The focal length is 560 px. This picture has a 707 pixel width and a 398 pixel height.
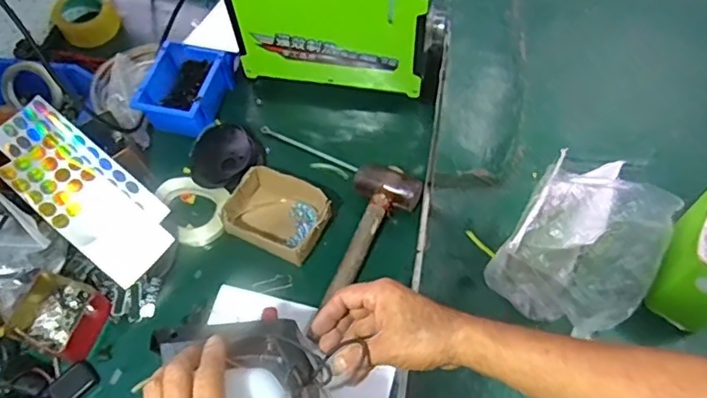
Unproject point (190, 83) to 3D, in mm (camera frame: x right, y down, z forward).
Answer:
(-292, -206, 1008)

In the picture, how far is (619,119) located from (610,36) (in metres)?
0.43

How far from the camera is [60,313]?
0.81 meters

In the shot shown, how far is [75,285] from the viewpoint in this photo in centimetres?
81.4

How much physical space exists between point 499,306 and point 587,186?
446mm

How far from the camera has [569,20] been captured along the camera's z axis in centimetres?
210.2

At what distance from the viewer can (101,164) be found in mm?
843

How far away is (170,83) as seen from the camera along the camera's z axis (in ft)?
3.16

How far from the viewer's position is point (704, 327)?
147.4 cm

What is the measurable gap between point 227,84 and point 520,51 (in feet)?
4.45

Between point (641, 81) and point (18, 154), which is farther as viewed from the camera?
point (641, 81)

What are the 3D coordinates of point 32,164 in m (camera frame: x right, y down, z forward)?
(-0.468, -0.051, 0.821)

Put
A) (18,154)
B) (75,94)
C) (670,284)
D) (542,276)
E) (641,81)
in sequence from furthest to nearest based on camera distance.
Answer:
(641,81) → (670,284) → (542,276) → (75,94) → (18,154)

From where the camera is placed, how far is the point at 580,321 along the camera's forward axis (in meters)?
1.35

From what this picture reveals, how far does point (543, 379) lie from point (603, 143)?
1.57m

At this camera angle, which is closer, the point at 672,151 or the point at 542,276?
the point at 542,276

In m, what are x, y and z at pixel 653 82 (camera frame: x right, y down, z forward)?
(1.028, -0.400, 1.930)

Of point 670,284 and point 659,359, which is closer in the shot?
point 659,359

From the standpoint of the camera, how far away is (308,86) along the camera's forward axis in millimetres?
1003

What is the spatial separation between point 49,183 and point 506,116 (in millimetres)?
1429

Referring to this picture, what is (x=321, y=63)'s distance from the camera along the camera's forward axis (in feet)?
3.00

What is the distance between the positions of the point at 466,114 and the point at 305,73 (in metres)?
1.01

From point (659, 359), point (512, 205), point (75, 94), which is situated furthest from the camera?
point (512, 205)
